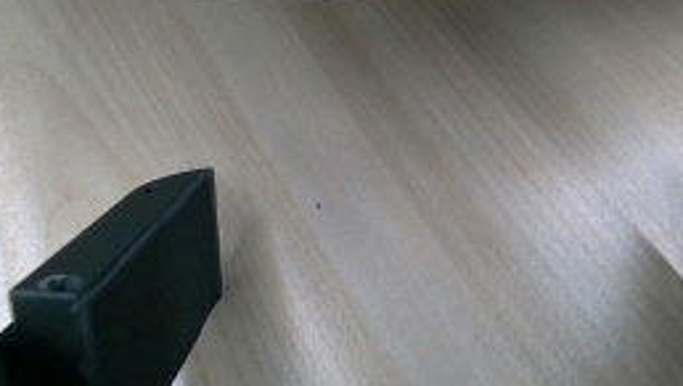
please estimate depth for the point at (27,167) Answer: Roughly 0.115 m
What distance is the point at (459,11) from the camera at? Answer: Roughly 0.123 m
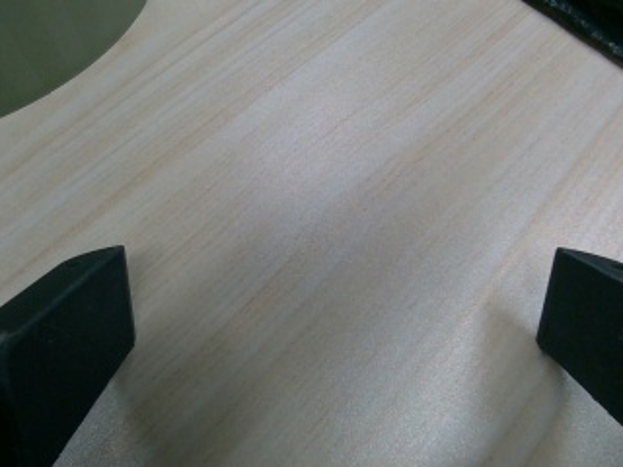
please estimate depth for the point at (100,59) Answer: Roughly 0.137 m
What distance is the point at (166,222) from the camera at? Answer: Roughly 0.111 m
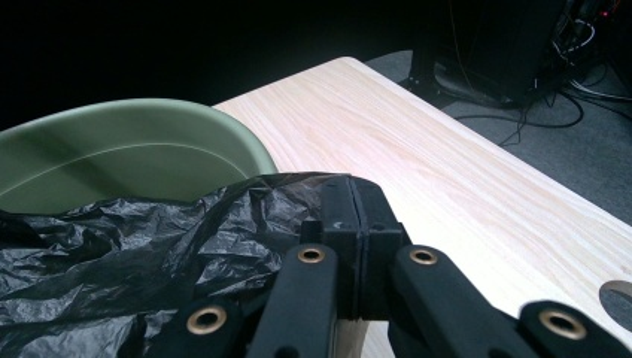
please estimate depth for the point at (555,143) Answer: Roughly 1.384 m
What distance is the point at (197,139) from the camera at? Answer: Roughly 0.210 m
